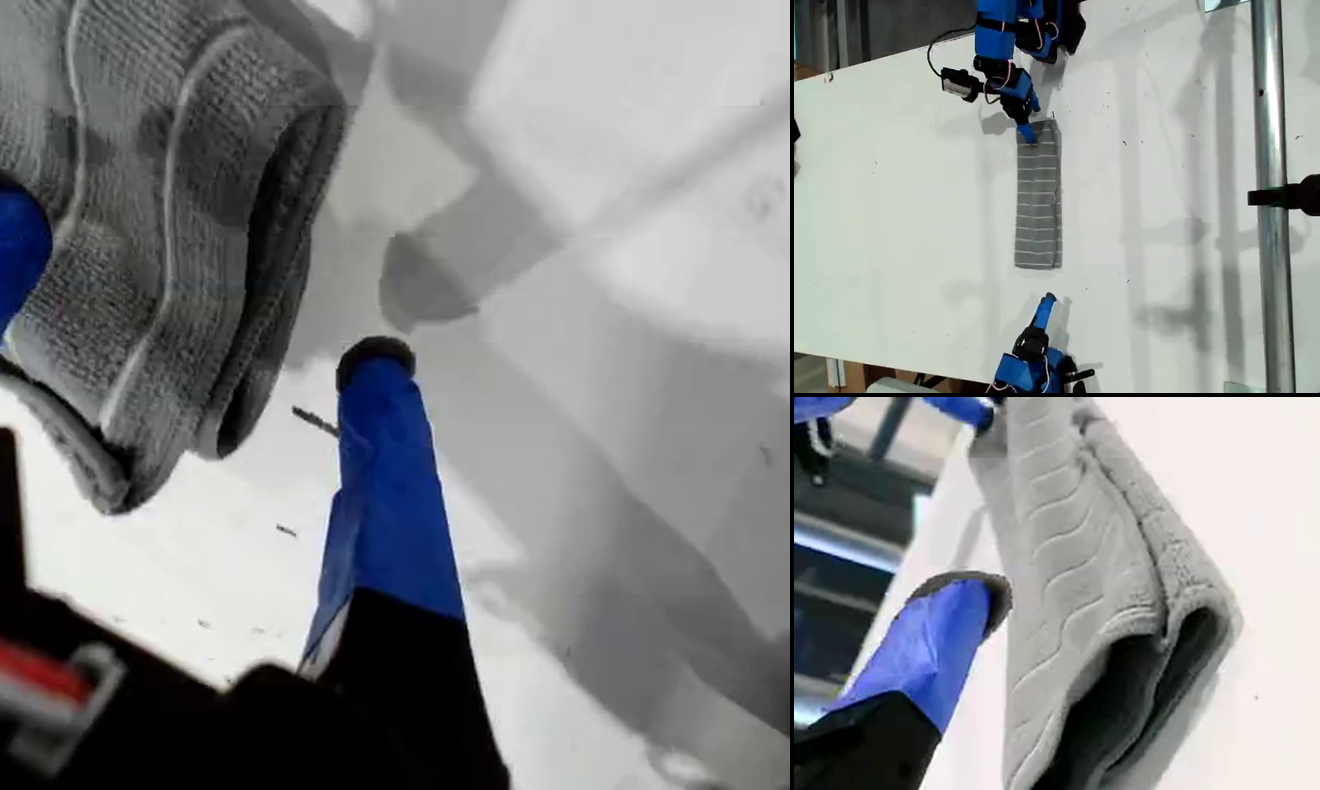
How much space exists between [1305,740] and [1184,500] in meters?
0.107

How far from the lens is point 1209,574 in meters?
0.219

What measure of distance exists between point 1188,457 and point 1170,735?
9.9cm

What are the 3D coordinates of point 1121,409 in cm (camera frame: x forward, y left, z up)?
(34.4, -3.0, 8.4)

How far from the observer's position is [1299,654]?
18.7 centimetres

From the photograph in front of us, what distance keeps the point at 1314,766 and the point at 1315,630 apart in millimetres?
32

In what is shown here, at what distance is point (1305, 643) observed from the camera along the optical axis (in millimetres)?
186

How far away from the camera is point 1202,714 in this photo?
215 millimetres

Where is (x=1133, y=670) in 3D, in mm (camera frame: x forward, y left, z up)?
(213, -21, -21)

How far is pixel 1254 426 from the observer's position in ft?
0.774

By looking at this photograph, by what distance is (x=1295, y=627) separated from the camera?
19.1 centimetres

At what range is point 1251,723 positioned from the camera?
195 mm

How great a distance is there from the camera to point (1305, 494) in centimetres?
20.3

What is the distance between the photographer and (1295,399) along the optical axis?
0.722 ft

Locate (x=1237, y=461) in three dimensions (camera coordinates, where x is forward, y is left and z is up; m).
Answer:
(0.237, -0.057, 0.041)

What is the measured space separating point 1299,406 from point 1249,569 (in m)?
0.050

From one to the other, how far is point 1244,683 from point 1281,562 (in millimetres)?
33
